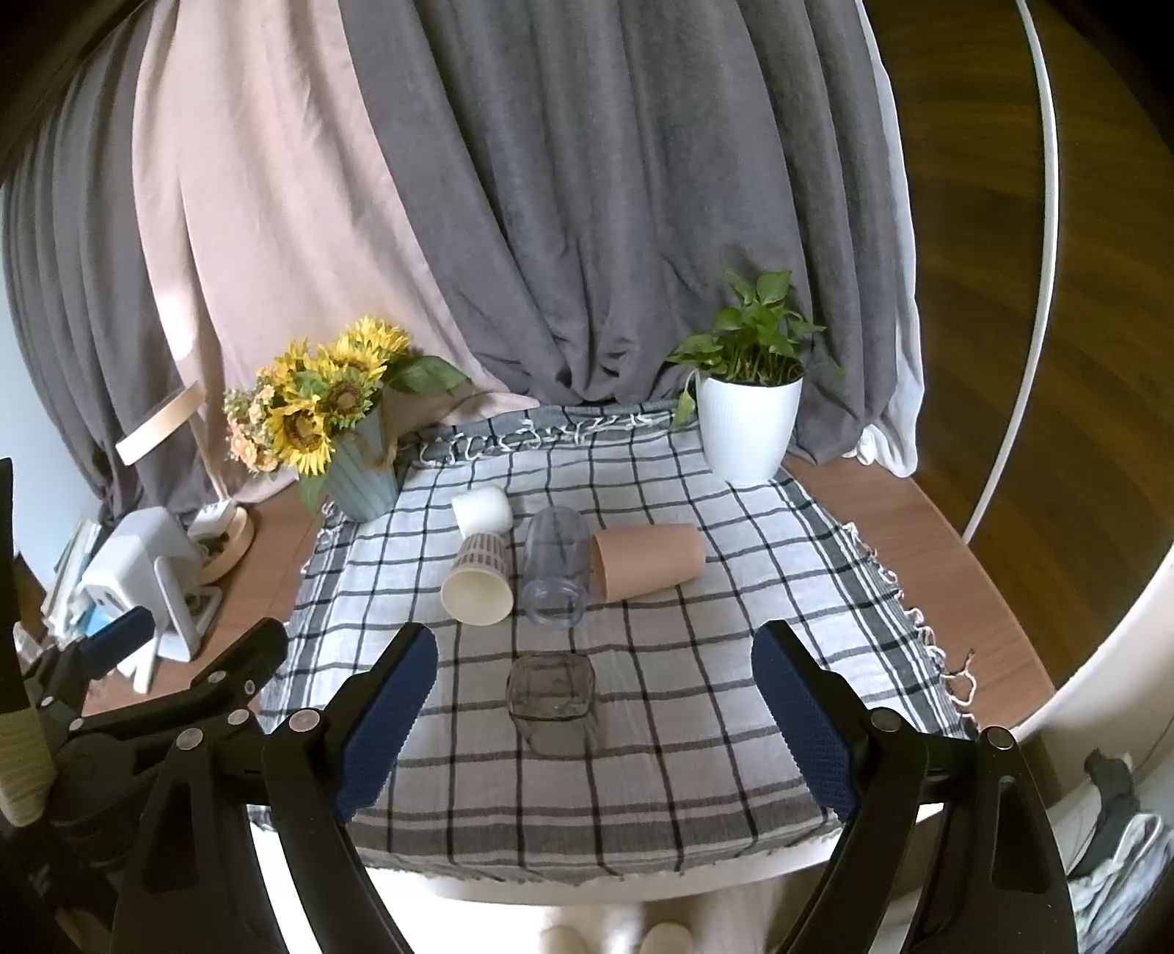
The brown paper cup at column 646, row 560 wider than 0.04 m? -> yes
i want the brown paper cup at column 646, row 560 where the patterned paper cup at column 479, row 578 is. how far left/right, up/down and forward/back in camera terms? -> left by 0.160 m / down by 0.018 m / back by 0.007 m
